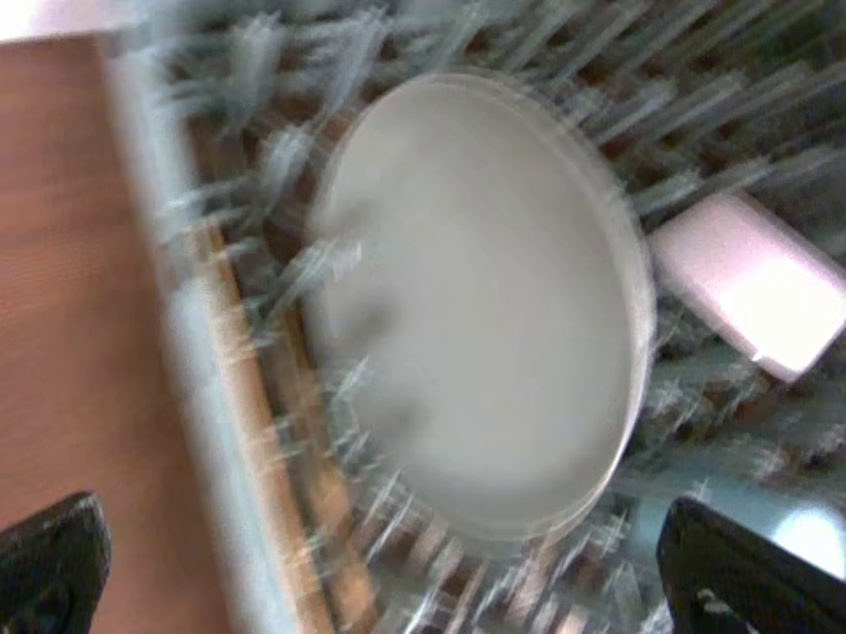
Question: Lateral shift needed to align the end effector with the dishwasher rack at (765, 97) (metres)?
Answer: 0.266 m right, roughly.

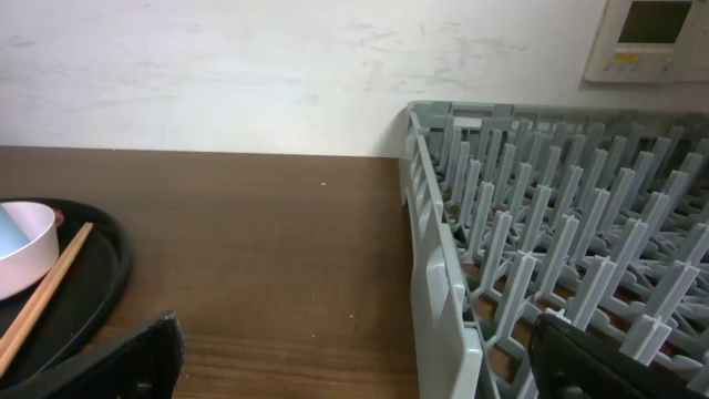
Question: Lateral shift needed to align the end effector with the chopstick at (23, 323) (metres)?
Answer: 0.261 m left, roughly.

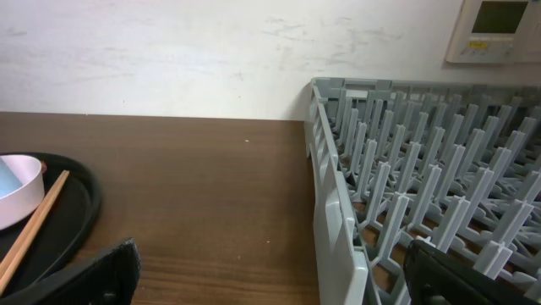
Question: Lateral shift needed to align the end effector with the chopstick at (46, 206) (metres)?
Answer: 0.276 m left, roughly.

